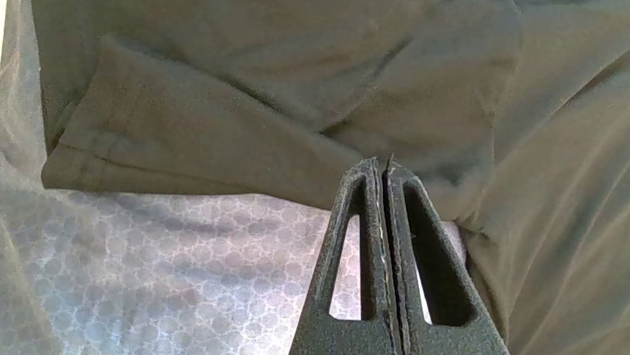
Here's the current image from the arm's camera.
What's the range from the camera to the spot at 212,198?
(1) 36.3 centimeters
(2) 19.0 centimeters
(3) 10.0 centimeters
(2) 19.0 centimeters

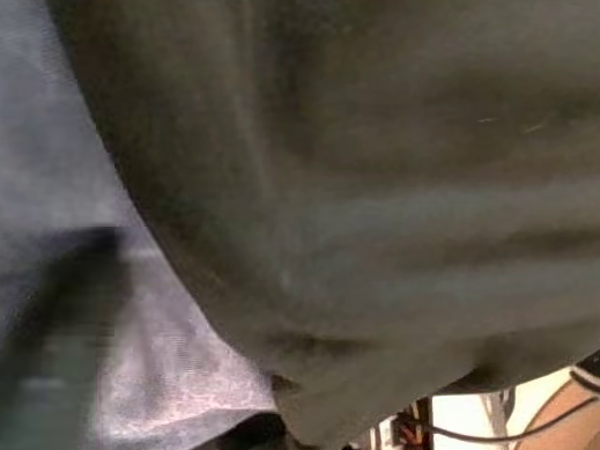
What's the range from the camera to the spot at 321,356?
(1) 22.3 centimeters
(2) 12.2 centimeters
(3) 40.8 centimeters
(2) 12.2 centimeters

